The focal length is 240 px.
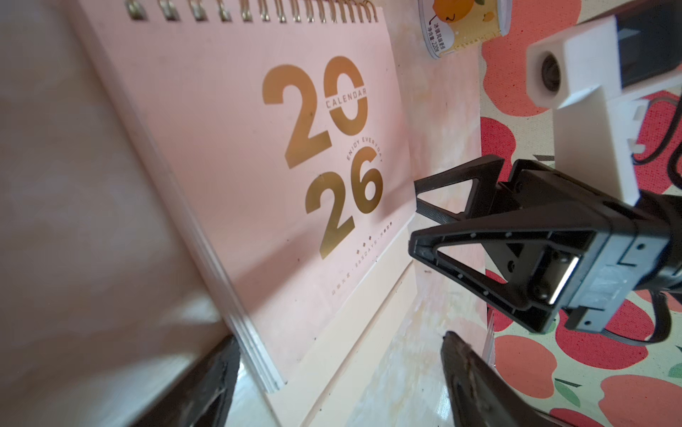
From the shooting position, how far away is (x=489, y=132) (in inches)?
19.37

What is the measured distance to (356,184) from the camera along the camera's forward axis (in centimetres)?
13.9

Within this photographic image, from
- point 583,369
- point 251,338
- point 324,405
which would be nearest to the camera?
point 251,338

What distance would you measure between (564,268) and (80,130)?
0.190 meters

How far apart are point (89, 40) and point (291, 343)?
11.9 cm

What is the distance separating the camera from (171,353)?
82 mm

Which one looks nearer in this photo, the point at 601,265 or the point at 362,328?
the point at 601,265

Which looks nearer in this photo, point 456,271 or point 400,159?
point 456,271

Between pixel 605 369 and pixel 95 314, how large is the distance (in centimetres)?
83.6

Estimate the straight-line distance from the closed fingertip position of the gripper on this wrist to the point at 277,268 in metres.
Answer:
0.038

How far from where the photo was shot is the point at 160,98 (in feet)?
0.226

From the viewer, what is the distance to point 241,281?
0.305ft

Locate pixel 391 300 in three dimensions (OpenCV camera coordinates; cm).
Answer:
(4.5, 7.1, 19.8)

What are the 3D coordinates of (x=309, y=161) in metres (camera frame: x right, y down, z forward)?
(-0.013, -0.021, 0.110)

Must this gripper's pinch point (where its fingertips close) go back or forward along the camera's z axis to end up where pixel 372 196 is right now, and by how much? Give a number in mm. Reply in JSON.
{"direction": "forward", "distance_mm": 57}

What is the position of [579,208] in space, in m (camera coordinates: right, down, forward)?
(0.120, 0.000, 0.118)

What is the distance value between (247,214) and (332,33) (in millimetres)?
92

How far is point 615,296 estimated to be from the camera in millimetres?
119

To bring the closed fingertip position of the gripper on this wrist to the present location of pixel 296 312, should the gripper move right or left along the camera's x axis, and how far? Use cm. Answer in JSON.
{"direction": "left", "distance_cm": 2.0}

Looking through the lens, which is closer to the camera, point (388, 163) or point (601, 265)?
point (601, 265)

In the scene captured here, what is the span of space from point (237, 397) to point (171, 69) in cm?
11.7

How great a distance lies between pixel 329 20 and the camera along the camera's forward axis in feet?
0.378

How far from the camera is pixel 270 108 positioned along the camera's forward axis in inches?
3.65

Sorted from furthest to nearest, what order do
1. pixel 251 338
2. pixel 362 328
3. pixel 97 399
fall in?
pixel 362 328 → pixel 251 338 → pixel 97 399

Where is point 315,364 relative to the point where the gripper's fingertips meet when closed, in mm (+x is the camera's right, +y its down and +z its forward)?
(-12, 32, 39)

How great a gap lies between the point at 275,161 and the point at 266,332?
68 mm

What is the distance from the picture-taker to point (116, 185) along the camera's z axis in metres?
0.068
